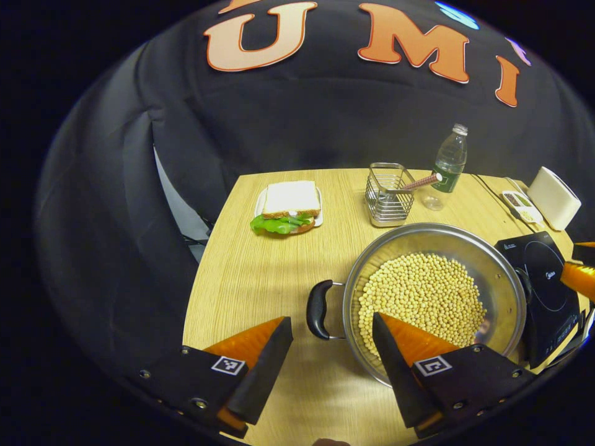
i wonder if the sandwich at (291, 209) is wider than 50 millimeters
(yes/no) Yes.
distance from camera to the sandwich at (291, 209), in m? Roughly 0.298 meters.
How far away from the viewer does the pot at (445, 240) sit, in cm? Roughly 26.2 centimeters.
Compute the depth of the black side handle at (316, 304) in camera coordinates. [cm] Roughly 18.2 centimeters.
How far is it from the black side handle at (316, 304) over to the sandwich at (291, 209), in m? Roughly 0.170 meters.
